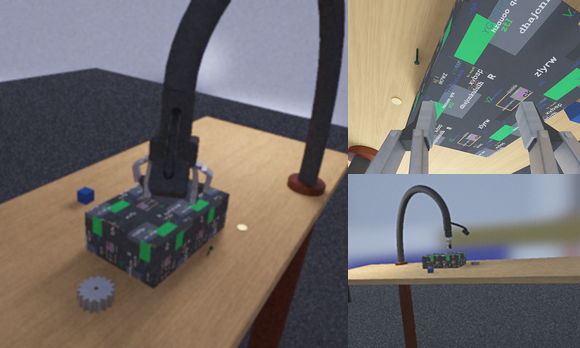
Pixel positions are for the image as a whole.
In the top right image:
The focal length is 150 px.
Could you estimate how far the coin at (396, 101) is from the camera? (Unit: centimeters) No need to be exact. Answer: 28 cm
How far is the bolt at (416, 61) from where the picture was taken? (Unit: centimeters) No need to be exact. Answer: 21 cm
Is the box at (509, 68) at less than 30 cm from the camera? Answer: yes
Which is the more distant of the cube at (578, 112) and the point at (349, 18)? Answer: the cube at (578, 112)
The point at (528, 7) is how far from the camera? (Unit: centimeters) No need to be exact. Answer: 10 cm
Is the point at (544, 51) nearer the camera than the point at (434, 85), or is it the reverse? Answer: the point at (544, 51)
